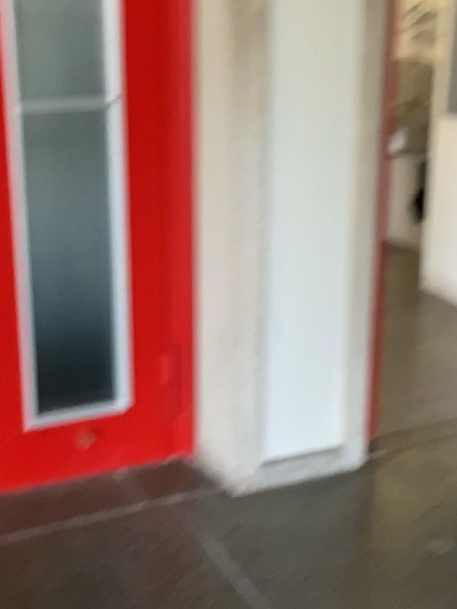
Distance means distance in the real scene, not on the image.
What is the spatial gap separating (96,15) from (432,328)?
2.11 m

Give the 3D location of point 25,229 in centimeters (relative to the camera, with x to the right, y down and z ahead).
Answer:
(-53, -19, 259)

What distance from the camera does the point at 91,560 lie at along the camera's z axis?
2.47 m

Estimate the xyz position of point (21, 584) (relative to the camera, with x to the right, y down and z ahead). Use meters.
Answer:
(-0.49, 0.66, 2.37)

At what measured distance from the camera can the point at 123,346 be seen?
2.82 meters

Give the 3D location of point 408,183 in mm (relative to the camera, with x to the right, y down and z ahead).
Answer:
(853, -575, 4756)

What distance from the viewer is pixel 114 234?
107 inches

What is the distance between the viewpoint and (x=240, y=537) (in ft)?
8.50

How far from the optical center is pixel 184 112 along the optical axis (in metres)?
2.68

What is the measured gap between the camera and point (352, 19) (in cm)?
255

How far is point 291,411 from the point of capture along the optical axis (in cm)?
287

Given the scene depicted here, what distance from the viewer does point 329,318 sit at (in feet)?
9.28

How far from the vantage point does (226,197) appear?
2610 millimetres
